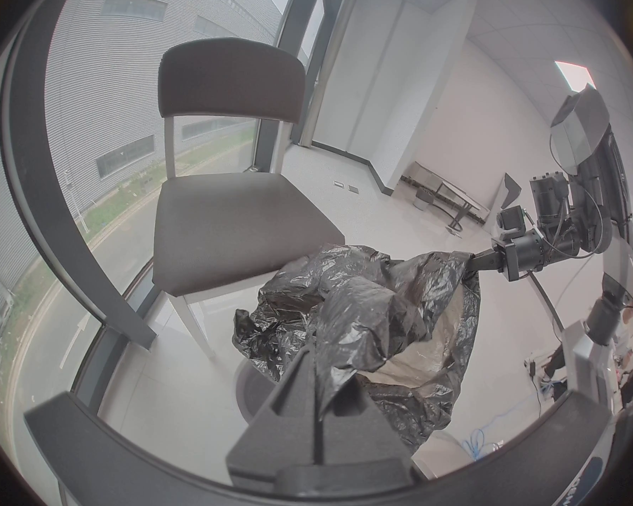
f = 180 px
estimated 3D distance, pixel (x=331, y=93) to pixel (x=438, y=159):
2.09 metres
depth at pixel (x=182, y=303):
0.27 metres
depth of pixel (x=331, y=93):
2.29 metres
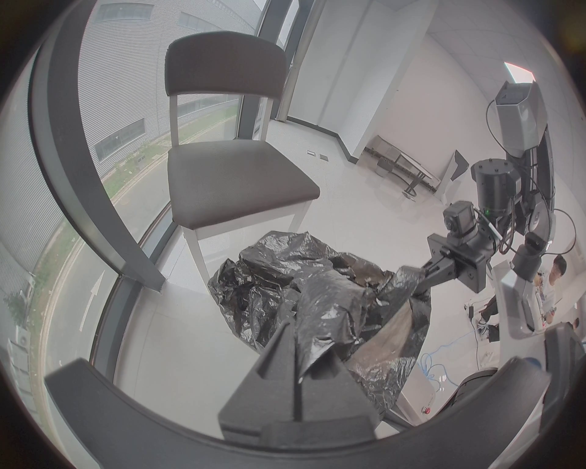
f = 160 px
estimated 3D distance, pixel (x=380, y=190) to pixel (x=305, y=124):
2.06 metres
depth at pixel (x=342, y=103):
2.37 metres
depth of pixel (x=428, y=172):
2.77 metres
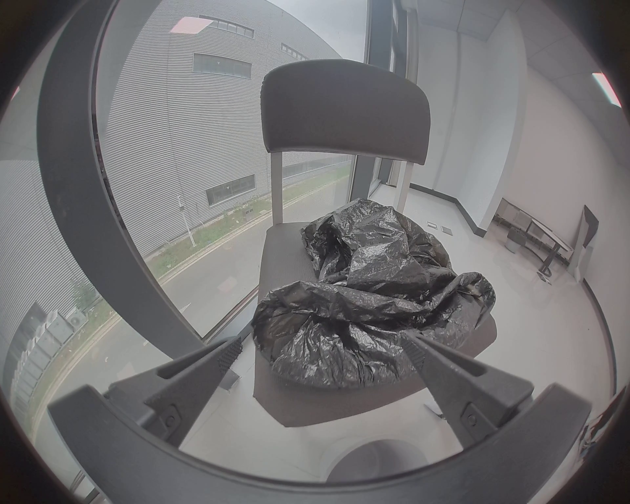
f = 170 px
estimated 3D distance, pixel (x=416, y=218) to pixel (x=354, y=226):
1.68 metres
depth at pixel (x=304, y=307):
0.16 metres
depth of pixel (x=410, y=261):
0.18 metres
